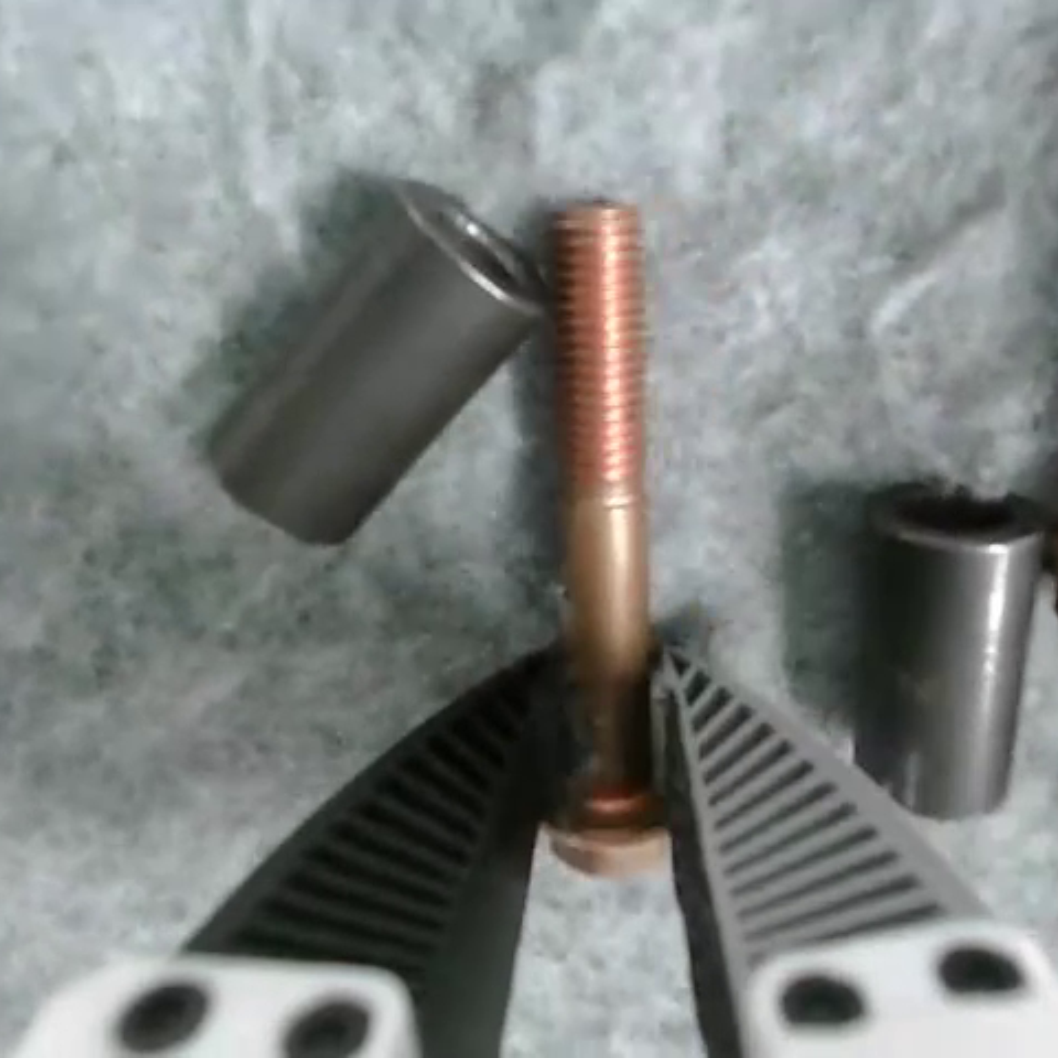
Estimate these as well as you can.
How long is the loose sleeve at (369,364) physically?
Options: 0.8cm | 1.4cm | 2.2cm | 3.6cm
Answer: 3.6cm
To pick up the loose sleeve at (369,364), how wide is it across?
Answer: 1.7cm
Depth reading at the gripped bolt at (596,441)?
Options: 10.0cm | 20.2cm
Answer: 10.0cm
